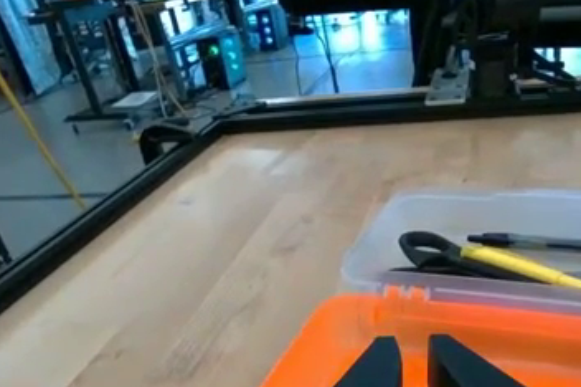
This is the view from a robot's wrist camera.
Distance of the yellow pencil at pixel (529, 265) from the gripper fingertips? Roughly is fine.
23 cm, roughly.
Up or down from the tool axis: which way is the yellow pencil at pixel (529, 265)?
You'd move down.
